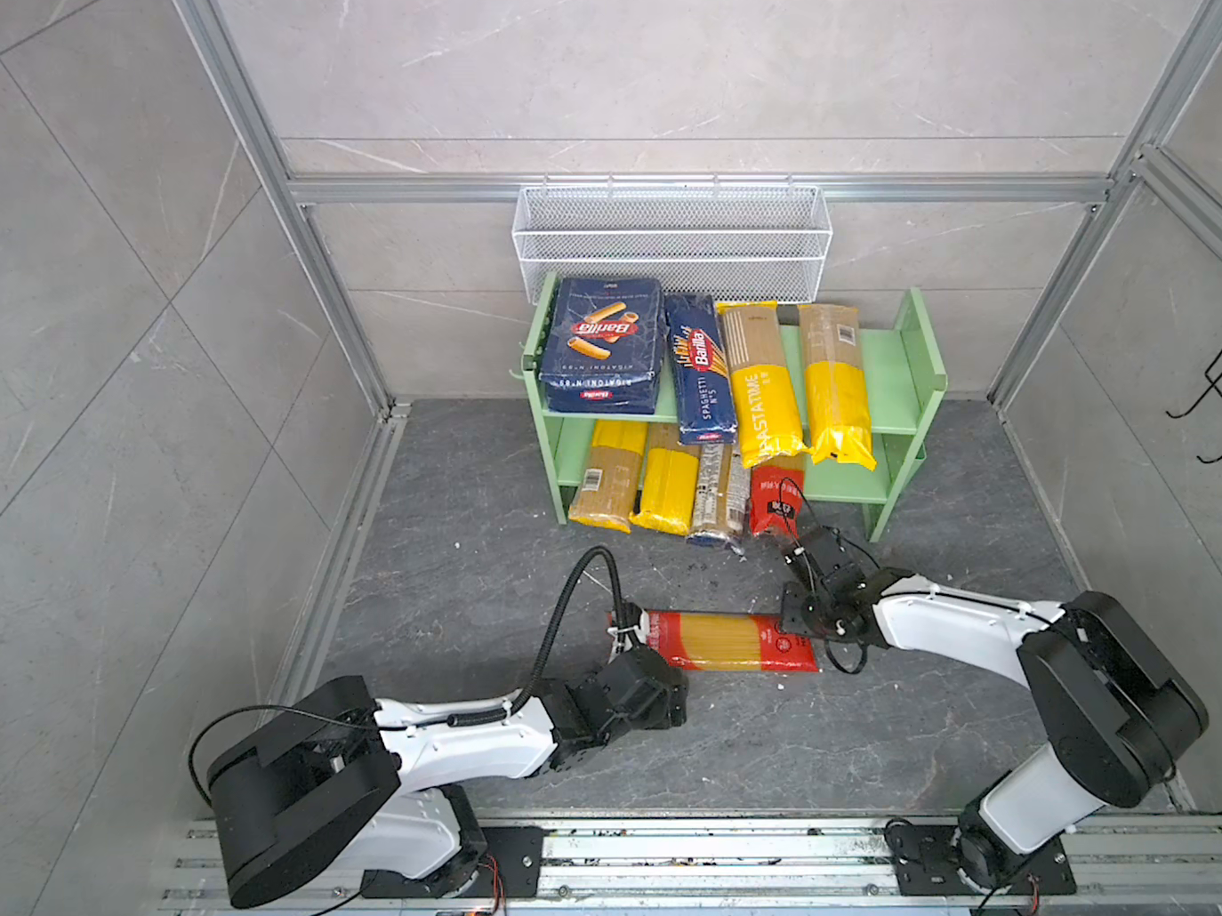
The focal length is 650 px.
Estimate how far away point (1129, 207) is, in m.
0.94
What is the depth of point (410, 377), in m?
1.21
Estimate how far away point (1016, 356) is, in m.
1.17
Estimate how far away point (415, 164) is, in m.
0.92
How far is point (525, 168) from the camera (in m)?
0.92
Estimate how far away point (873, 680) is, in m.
0.89
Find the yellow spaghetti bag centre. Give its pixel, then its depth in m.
(838, 398), 0.805 m
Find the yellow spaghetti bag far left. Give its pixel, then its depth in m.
(605, 495), 0.902 m
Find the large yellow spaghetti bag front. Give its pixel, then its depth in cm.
(669, 477), 92.0 cm
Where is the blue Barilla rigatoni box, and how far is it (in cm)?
(603, 348), 82.6 cm
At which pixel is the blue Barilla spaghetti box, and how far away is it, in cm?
(703, 380), 81.8 cm
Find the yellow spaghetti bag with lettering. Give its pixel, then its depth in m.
(769, 421), 0.778 m
